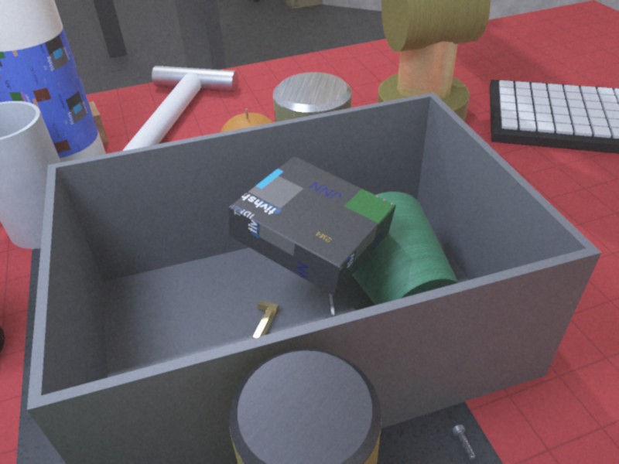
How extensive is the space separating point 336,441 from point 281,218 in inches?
6.24

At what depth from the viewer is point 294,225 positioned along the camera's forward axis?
0.342 metres

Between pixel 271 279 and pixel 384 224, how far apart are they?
13.0 cm

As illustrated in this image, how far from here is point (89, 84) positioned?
214.4 centimetres

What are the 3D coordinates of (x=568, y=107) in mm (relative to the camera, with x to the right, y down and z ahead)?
(300, -145, 627)

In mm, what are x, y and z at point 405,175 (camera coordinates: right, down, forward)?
(86, -50, 485)

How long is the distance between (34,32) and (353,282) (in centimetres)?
34.3

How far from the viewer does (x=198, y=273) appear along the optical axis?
0.461 metres

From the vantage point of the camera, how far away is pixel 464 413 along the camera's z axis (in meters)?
0.360

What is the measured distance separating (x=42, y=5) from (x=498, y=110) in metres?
0.478

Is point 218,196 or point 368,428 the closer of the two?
point 368,428

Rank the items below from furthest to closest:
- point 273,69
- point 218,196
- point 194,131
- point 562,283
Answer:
1. point 273,69
2. point 194,131
3. point 218,196
4. point 562,283

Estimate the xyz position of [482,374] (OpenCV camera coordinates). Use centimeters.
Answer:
(11.2, 9.2, 34.9)

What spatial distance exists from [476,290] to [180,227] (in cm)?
25.4

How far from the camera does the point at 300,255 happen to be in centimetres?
33.5

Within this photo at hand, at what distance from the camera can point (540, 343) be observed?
0.346m

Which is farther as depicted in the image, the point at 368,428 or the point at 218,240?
the point at 218,240

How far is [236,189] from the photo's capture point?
17.25 inches

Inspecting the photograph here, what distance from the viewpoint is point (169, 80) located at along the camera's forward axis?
70.8 cm

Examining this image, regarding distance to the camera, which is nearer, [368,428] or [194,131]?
[368,428]

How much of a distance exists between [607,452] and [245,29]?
248.5cm

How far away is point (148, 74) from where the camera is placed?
2.195 meters

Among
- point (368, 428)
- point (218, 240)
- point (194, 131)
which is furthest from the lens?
point (194, 131)
